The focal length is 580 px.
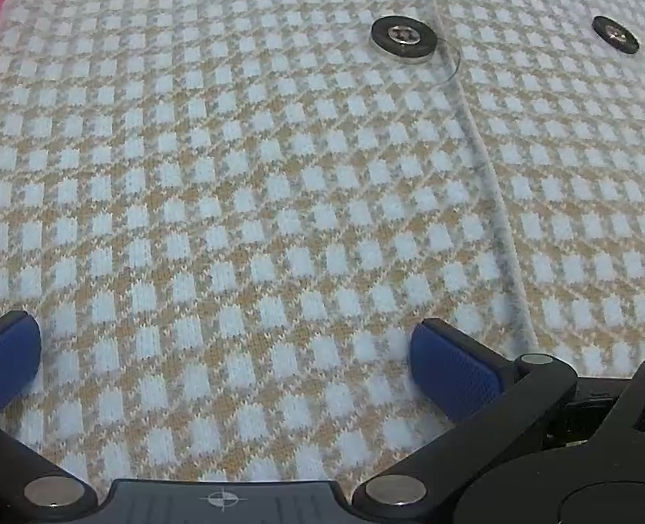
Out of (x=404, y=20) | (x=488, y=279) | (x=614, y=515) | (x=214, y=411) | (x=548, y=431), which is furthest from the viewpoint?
(x=404, y=20)

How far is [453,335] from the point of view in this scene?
12.1cm

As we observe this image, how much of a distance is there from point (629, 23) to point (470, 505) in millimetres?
258

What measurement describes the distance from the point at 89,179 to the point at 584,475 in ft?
0.441

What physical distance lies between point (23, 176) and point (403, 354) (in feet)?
0.357

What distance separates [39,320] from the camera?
12.3 centimetres

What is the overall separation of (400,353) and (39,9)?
170mm

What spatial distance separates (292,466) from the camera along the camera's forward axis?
0.116 metres

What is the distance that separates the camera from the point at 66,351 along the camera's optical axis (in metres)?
0.121

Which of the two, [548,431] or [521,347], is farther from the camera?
[521,347]

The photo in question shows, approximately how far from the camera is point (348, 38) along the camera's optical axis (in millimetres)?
193

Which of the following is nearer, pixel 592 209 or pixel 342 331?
pixel 342 331

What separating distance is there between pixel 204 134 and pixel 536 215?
0.098 metres

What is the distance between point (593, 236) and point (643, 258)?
0.059 feet

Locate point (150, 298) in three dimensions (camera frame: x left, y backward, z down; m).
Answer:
(0.040, -0.131, 0.009)

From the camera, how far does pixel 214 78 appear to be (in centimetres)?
17.2

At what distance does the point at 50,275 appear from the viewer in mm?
129

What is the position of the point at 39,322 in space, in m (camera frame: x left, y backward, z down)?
(0.065, -0.123, 0.016)

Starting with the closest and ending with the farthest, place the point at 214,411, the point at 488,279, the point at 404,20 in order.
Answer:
the point at 214,411
the point at 488,279
the point at 404,20

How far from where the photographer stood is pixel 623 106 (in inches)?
7.62

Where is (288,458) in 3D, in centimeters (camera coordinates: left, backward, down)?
(0.6, -11.7, 4.1)

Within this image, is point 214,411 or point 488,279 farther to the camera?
point 488,279

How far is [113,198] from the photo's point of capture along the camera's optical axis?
14.3 cm
